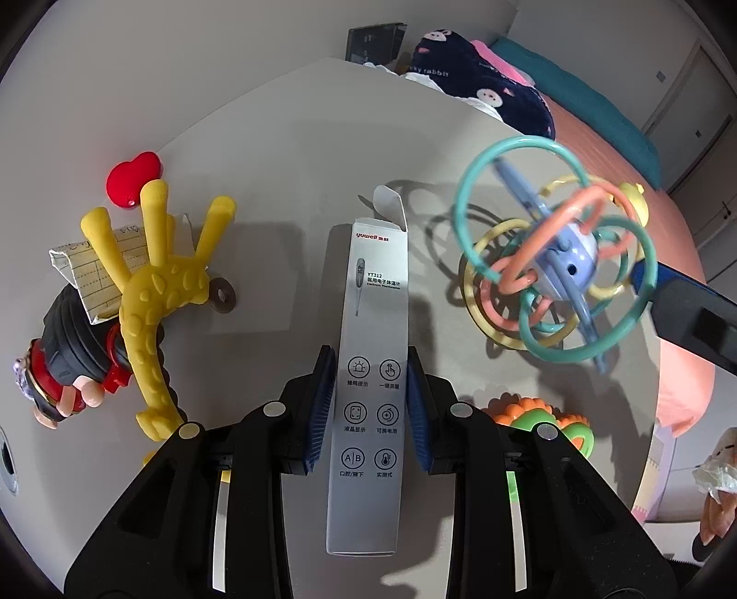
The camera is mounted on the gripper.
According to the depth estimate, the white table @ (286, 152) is 17.9 centimetres from the camera.
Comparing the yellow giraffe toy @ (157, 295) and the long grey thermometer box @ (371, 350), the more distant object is the long grey thermometer box.
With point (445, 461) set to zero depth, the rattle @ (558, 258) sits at 2.4 centimetres.
